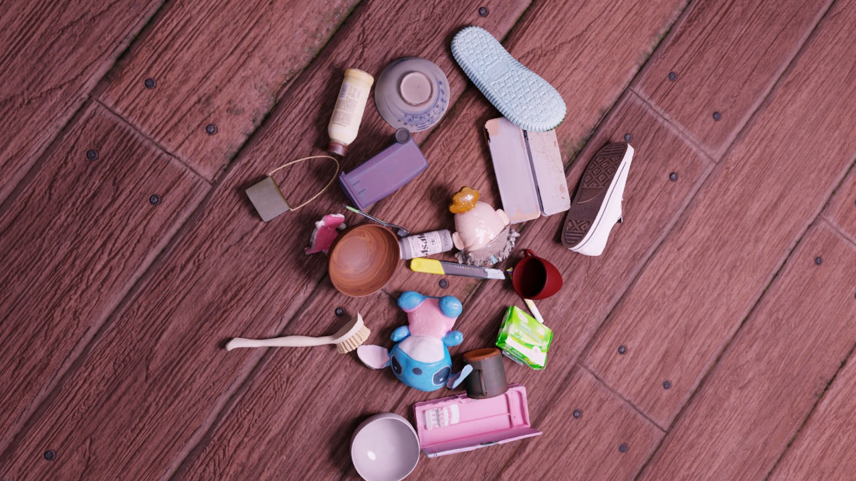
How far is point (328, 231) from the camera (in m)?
1.143
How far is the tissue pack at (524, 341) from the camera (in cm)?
122.8
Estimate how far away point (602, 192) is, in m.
1.206
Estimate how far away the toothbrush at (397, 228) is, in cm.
114.8
